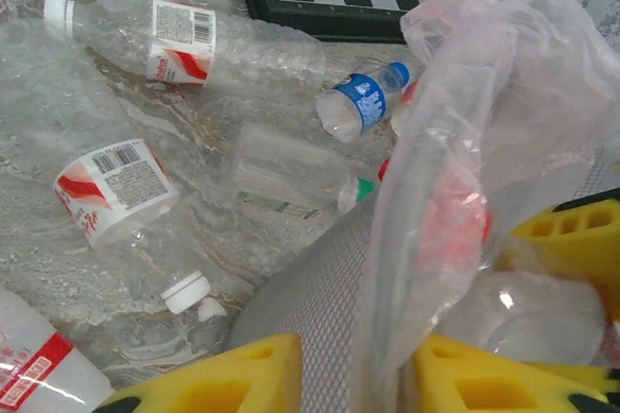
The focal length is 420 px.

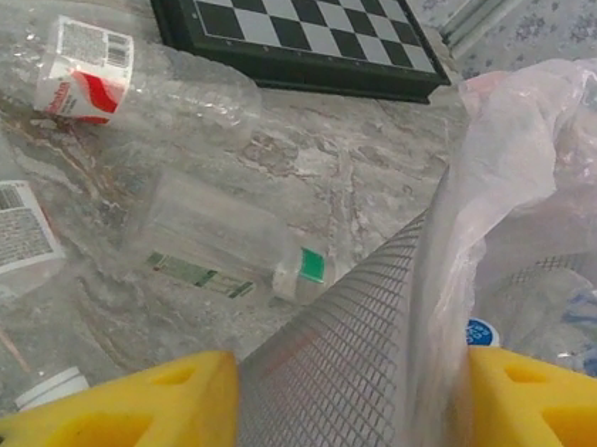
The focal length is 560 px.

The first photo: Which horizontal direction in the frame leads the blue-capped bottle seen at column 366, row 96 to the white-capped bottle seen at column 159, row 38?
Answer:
left
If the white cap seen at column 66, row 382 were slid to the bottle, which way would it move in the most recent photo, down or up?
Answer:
up
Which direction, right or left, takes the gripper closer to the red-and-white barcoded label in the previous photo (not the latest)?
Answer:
left
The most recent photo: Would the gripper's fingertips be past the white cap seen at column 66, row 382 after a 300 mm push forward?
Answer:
yes
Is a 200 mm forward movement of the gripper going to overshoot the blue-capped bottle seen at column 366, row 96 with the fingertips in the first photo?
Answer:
no
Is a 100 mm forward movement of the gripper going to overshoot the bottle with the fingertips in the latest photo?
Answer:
no
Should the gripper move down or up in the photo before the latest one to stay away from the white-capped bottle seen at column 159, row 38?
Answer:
down
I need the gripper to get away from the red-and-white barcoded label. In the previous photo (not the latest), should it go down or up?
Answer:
down
